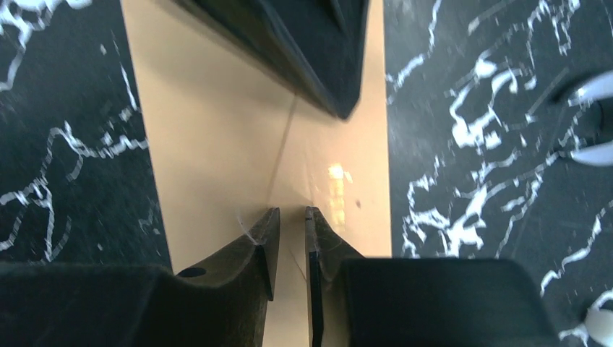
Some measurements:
Give the 3D distance separating the point at (563, 27) and the point at (502, 70). Report lengths in centimetres. Digits only.
3.2
distance from camera to the point at (215, 16)? Report lengths in centimetres. Digits only.
9.5
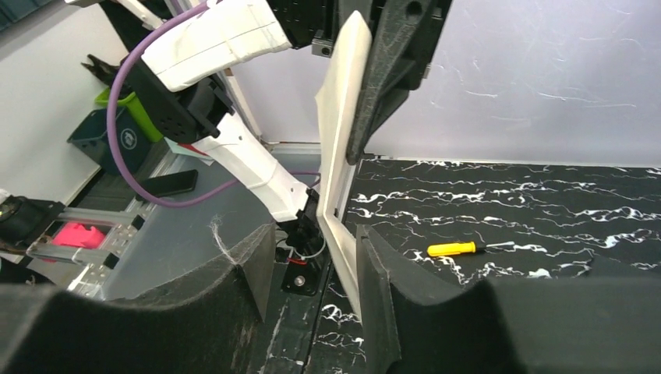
Give the 3D distance separating the point at (411, 269) and the point at (546, 138). Report lengths in centimetres. Digits only.
76.1
distance from camera to the point at (553, 210)? Report lengths in centimetres. Digits only.
62.7
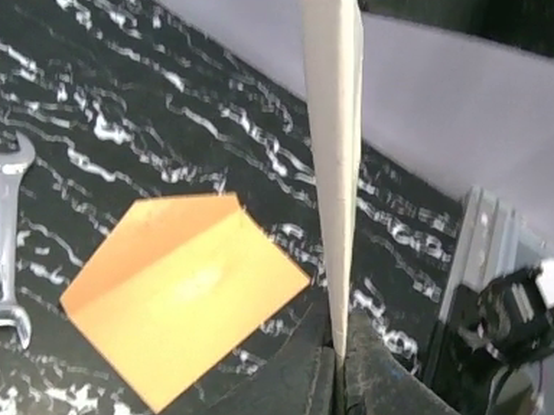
Give the 3D distance separating the point at (511, 22) and the point at (270, 402). Report lengths in centimetres. Digits only.
21.1
distance from camera to the point at (511, 22)? Report lengths in centimetres. Digits only.
24.3
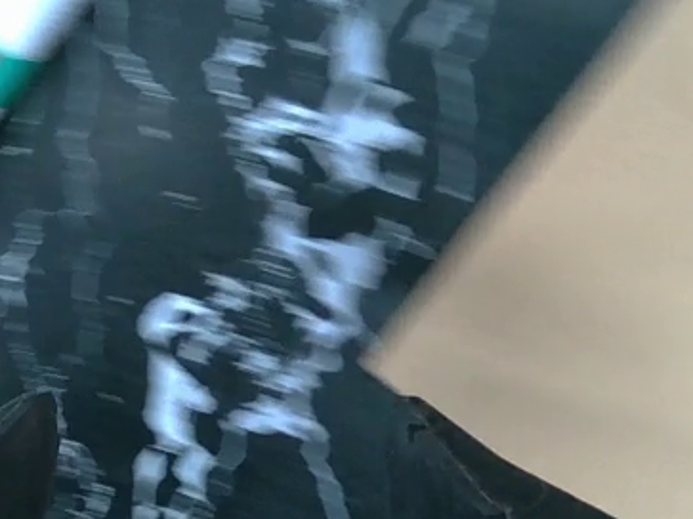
Give the 3D distance separating the point at (272, 376) and the point at (455, 409). Report lengths in centimetres. Digits only.
5.1
distance from camera to the point at (382, 84)? Report lengths in centimetres. Digits only.
19.6
